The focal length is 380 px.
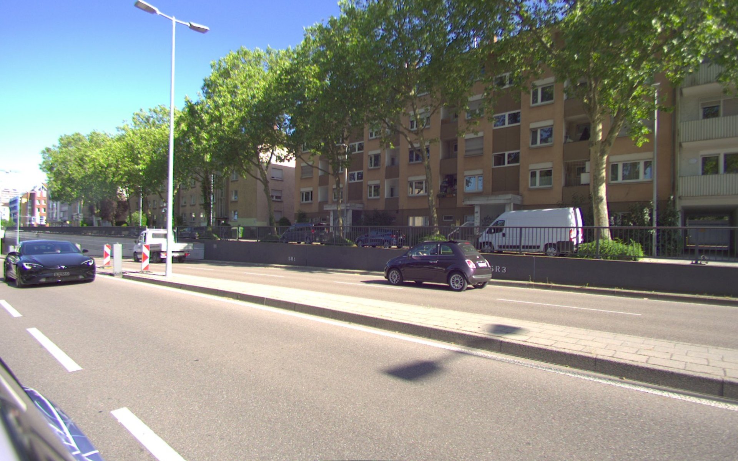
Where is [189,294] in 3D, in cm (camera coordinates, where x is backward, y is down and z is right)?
(-972, 160, -441)

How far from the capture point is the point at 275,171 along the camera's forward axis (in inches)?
2016

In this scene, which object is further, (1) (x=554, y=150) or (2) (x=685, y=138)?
(1) (x=554, y=150)

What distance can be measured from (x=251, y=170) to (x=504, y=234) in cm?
2878

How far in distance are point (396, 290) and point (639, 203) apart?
16.8 meters

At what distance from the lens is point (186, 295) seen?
963cm

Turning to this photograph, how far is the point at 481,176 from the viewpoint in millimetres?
28607

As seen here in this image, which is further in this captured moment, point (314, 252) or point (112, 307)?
point (314, 252)

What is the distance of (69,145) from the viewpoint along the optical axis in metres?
71.0

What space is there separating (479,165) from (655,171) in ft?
34.8

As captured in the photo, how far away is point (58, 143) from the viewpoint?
7125 cm

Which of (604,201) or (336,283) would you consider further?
(604,201)

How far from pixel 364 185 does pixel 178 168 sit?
19.8 m

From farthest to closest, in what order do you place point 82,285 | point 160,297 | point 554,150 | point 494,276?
point 554,150 > point 82,285 > point 494,276 > point 160,297

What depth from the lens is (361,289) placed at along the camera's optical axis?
11.6 m

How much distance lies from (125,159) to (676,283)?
184 ft

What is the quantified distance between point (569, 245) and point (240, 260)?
1946cm

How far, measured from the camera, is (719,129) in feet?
61.5

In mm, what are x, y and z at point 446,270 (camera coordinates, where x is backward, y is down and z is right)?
(-11423, 1197, 2483)

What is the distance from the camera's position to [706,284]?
1014 centimetres

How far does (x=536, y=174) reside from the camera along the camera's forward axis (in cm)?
2590

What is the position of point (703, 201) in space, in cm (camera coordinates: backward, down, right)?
(-2016, -143, 1790)

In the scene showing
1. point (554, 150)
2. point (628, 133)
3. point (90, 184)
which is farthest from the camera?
point (90, 184)
